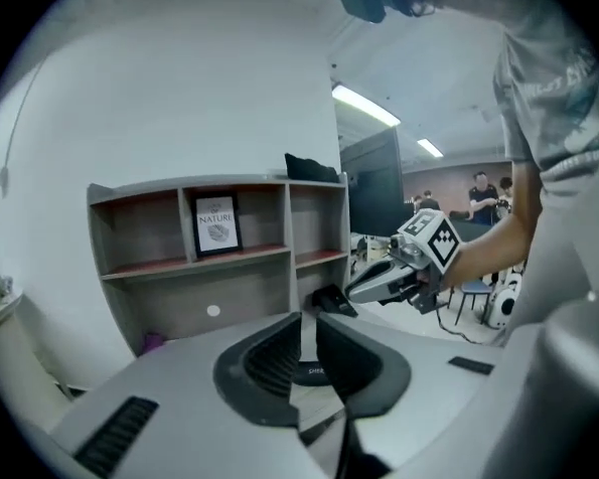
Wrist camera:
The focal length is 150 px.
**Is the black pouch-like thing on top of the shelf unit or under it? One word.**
On

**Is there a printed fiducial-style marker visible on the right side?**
Yes, there's a black-and-white square marker on the device at the right.

**How far is the point @ [332, 299] from me, looking through this camera in cm? No need to be exact.**
Somewhere near 64 cm.

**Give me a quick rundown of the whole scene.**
Gripper jaws are over a light-colored tabletop with a grey shelf unit at the back holding a framed print. On the right, someone's arm is next to a handheld device with a black-and-white marker on it. Behind that is a bright room with ceiling lights and a few people.

